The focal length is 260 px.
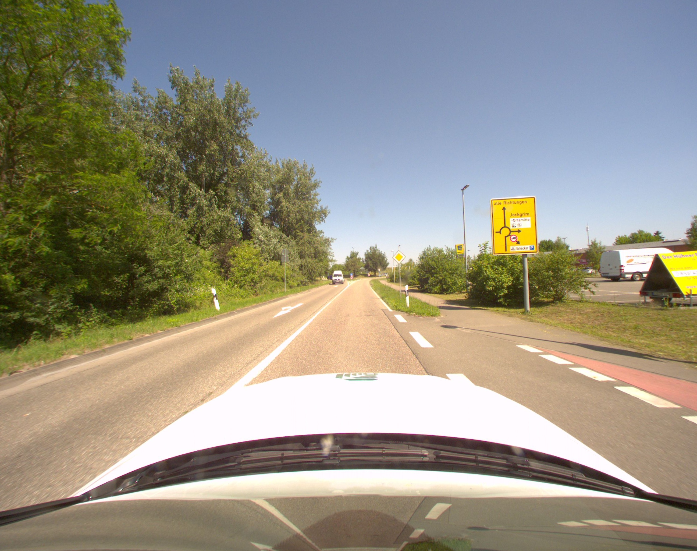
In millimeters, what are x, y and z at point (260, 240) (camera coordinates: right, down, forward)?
(-11175, -3995, 31521)

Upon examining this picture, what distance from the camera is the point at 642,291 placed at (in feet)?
31.9

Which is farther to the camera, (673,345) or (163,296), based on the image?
(163,296)

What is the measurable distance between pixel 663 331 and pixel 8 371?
43.3 ft

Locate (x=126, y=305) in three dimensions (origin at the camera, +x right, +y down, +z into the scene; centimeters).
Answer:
(-892, 123, 1025)

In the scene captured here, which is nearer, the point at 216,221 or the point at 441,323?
the point at 441,323

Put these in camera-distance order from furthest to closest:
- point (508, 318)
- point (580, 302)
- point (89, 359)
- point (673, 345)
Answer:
1. point (580, 302)
2. point (508, 318)
3. point (673, 345)
4. point (89, 359)

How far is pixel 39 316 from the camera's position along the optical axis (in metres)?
6.91

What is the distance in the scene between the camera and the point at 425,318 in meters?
8.92

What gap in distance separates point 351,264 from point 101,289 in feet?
223

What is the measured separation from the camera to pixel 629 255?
20.9 meters

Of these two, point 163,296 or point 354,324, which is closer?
point 354,324

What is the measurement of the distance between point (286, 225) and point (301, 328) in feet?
118

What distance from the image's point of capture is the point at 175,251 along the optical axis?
11.0m

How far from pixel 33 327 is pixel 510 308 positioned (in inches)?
659

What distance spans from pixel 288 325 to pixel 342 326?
1727 mm

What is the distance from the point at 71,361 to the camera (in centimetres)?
468

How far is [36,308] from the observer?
739 centimetres

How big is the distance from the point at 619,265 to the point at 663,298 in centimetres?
1527

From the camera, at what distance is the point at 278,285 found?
26349 mm

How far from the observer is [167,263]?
10644 millimetres

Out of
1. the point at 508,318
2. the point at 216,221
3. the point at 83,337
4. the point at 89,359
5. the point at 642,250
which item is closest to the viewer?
the point at 89,359

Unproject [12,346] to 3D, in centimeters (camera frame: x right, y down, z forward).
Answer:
(-861, 180, 659)
